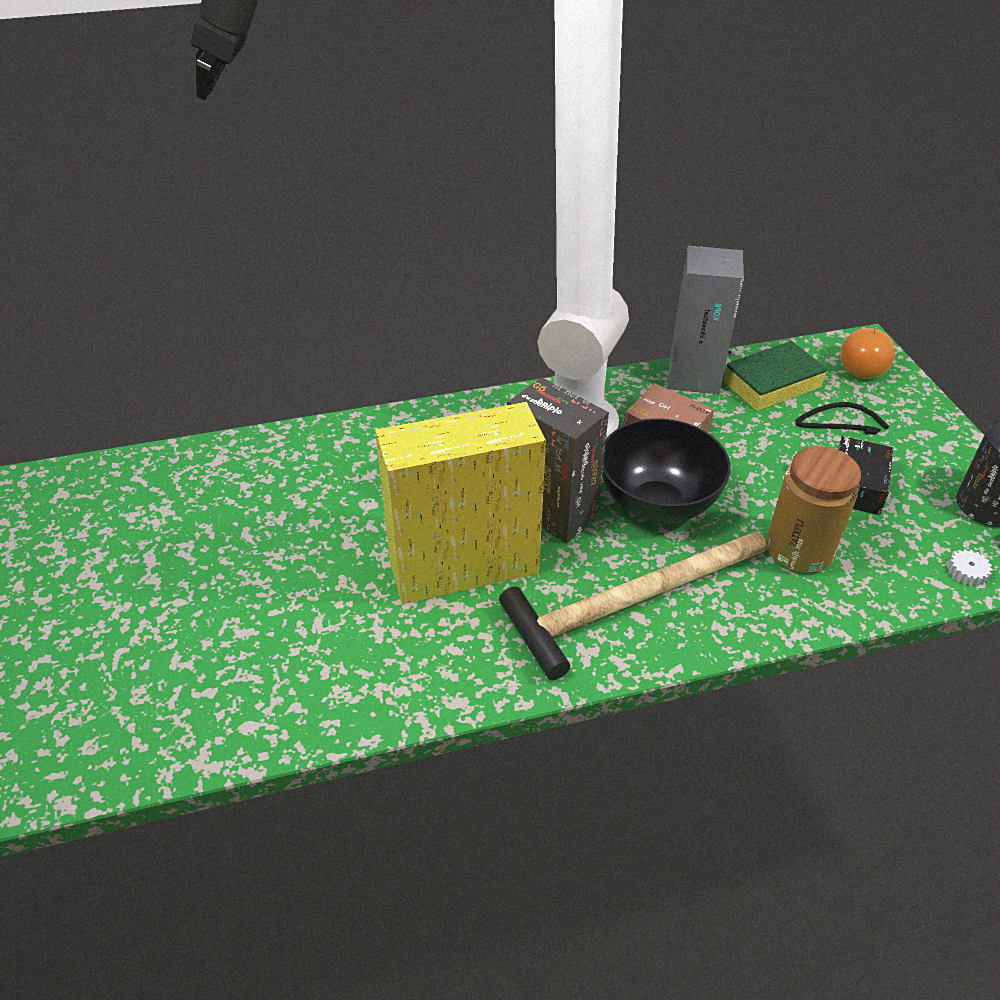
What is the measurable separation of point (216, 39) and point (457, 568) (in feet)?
2.115

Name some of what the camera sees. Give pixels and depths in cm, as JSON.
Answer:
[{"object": "box", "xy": [462, 500], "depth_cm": 96.6}]

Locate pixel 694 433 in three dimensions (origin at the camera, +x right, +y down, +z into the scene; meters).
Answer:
(0.235, -0.080, 1.166)

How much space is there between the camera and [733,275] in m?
1.188

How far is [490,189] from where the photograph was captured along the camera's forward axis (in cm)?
342.2

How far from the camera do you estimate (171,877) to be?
5.417ft

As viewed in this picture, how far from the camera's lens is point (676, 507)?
1069mm

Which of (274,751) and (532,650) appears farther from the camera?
(532,650)

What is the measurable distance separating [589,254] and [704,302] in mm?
246

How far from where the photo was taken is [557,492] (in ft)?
3.518

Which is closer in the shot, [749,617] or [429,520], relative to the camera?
[429,520]

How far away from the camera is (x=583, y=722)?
6.146 feet

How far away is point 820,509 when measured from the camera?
1.009 metres

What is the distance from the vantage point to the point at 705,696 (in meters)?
1.917

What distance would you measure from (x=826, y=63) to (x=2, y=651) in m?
4.356

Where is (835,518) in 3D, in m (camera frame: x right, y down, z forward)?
(0.355, 0.020, 1.019)

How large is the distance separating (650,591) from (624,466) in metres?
0.198

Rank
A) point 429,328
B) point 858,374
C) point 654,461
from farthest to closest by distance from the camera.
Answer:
point 429,328
point 858,374
point 654,461
